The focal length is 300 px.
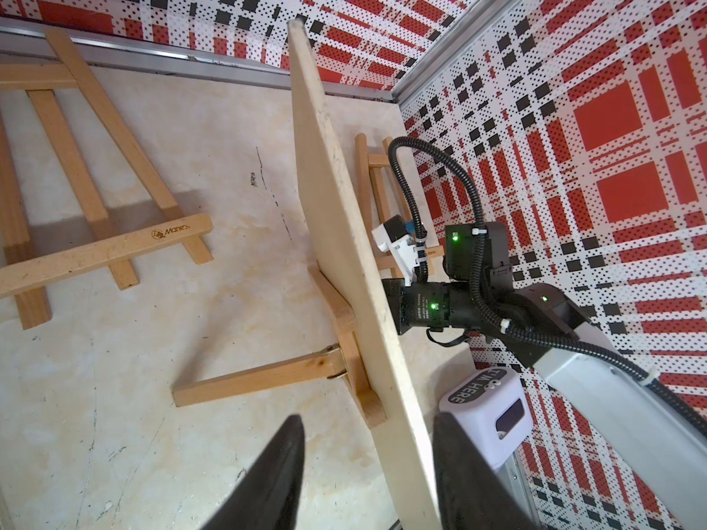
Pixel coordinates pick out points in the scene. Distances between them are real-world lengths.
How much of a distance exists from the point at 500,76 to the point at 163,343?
67.4 cm

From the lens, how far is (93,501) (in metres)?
0.31

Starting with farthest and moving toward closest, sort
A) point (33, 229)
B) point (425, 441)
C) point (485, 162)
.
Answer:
point (485, 162) → point (33, 229) → point (425, 441)

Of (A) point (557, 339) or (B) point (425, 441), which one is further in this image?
(A) point (557, 339)

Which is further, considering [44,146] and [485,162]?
[485,162]

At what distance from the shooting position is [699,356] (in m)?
0.41

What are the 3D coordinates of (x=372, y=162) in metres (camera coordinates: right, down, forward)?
(0.037, -0.181, 0.559)

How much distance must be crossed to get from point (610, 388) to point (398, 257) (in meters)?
0.25

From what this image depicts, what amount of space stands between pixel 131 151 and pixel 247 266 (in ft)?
0.59

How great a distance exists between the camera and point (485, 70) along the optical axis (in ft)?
1.83

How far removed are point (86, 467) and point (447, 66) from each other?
2.641 feet

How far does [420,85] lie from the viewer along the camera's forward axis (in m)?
0.66

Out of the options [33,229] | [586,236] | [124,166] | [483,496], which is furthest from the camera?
[586,236]

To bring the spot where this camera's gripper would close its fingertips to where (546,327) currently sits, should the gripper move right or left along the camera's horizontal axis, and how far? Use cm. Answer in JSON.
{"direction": "right", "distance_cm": 18.2}

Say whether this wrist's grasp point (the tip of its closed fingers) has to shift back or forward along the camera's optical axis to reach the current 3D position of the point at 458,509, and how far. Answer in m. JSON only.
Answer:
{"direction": "back", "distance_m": 0.025}

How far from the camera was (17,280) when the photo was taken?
278mm

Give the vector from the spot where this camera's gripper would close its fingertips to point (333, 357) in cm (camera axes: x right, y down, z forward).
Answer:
(-2.0, 2.3, 15.5)

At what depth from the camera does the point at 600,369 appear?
0.26 meters

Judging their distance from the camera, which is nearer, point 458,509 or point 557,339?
point 458,509

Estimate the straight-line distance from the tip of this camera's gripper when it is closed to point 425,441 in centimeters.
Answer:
6.4

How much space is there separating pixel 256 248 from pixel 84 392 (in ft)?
0.77

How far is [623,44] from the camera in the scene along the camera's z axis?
40.3cm

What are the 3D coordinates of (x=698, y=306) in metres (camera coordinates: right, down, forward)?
(0.489, 0.055, 0.397)

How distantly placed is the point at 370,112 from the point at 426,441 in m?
0.61

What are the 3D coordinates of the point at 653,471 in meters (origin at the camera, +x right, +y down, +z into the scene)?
(0.246, 0.159, 0.233)

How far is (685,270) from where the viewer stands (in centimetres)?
40.1

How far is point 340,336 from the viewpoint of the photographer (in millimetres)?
252
